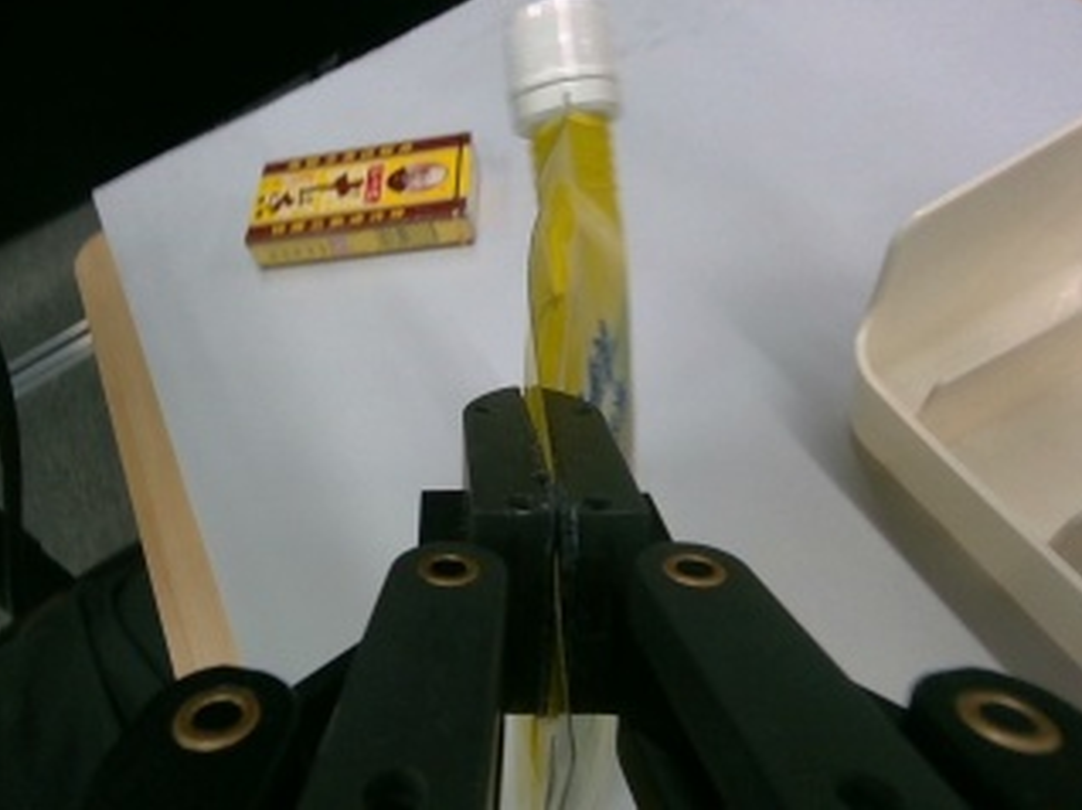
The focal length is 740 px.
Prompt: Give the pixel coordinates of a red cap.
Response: Red cap not found.

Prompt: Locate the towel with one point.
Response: Not visible.

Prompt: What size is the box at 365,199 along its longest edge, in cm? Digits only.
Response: 12.2

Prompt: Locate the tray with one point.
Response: 1049,416

